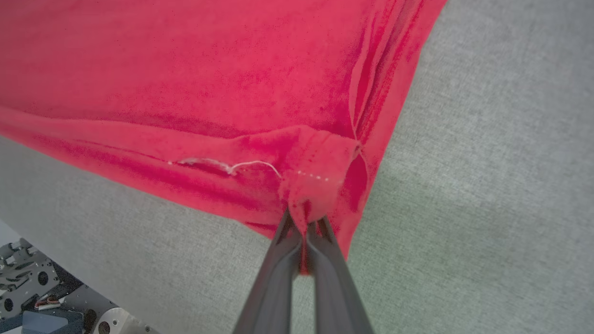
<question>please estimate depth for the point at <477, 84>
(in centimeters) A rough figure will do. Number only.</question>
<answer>13</answer>
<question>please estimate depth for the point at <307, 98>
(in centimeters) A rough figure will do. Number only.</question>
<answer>13</answer>
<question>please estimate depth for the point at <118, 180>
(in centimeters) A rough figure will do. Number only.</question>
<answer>15</answer>
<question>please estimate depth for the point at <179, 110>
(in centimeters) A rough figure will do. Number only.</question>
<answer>14</answer>
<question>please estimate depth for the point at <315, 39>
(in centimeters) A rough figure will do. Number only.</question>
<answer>13</answer>
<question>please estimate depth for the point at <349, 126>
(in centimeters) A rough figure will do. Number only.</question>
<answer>12</answer>
